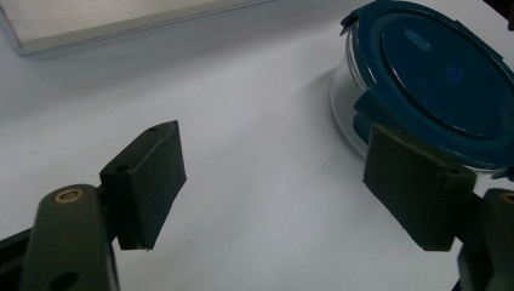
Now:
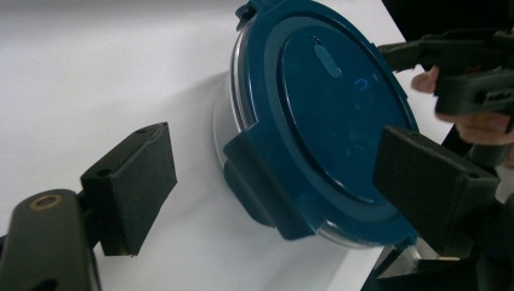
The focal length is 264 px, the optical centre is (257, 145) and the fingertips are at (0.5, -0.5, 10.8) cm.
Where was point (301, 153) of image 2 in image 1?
[411, 102]
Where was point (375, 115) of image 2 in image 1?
[471, 75]
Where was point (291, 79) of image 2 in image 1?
[392, 57]
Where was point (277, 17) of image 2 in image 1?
[372, 18]
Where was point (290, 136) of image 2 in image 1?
[400, 91]
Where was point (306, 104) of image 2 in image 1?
[408, 72]
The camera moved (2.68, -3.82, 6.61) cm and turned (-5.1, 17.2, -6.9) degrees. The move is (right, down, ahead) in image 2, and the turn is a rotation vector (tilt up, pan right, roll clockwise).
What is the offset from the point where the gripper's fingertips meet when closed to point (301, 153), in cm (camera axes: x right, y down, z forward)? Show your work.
In image 1: (411, 102)
Lens distortion: small
With the camera's turn undone = (411, 102) rotated by (5.1, -17.2, 6.9) degrees = (325, 96)
Parallax in y = 96 - 153 = -57 px
Pixels from centre = 96 - 145 = -49 px
Depth = (focal length * move down - pixels from centre * move ahead) / parallax = (264 * (-3.82) - (-49) * 6.61) / (-57) = (-1008.48 - (-323.89)) / (-57) = -684.59 / (-57) = 12.0 cm
Right of the camera = (x - centre x) * depth / focal length = (301 - 257) * 12.0 / 264 = 2.0 cm
Down from the camera = (y - centre y) * depth / focal length = (153 - 145) * 12.0 / 264 = 0.4 cm
Offset = (right, down, depth) - fingertips = (2.0, 0.4, 12.0) - (0.5, -0.5, 10.8) = (1.5, 0.9, 1.2) cm
Between the fingers? maybe
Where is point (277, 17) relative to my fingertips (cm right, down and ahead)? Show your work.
In image 1: (372, 18)
Lens distortion: small, but the parallax is too slight for a reliable depth
Depth by eye ~ 13.5 cm
Right of the camera = (x - centre x) * depth / focal length = (277 - 257) * 13.5 / 264 = 1.0 cm
Down from the camera = (y - centre y) * depth / focal length = (17 - 145) * 13.5 / 264 = -6.5 cm
Offset = (right, down, depth) - fingertips = (1.0, -6.5, 13.5) - (0.5, -0.5, 10.8) = (0.5, -6.0, 2.7) cm
Between the fingers? no
